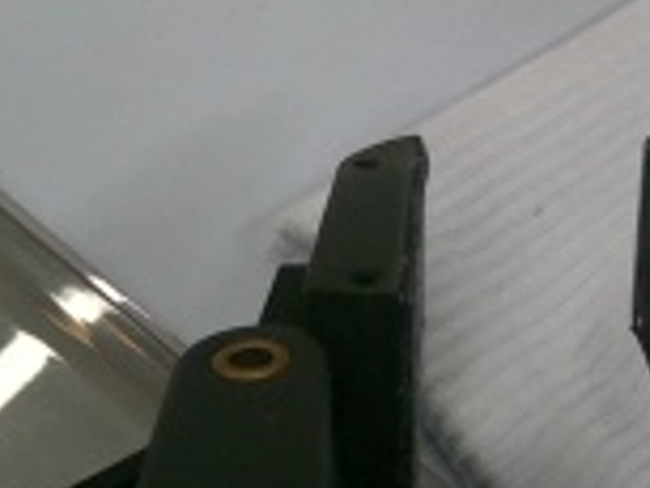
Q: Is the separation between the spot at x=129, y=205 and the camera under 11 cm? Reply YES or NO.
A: NO
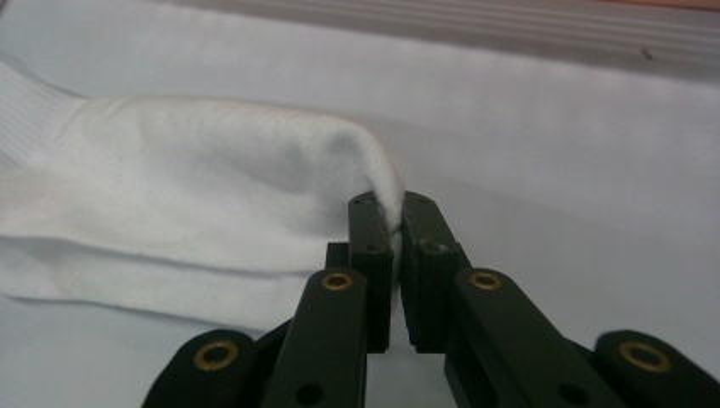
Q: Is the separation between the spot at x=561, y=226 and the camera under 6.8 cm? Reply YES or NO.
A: NO
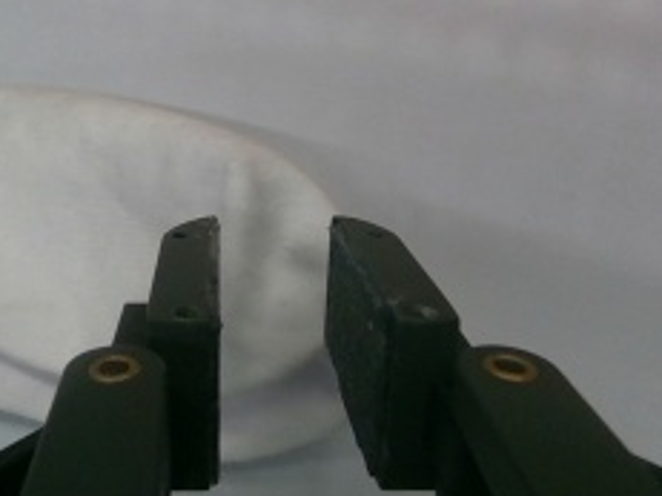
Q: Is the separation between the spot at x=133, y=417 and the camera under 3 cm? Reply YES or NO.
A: NO
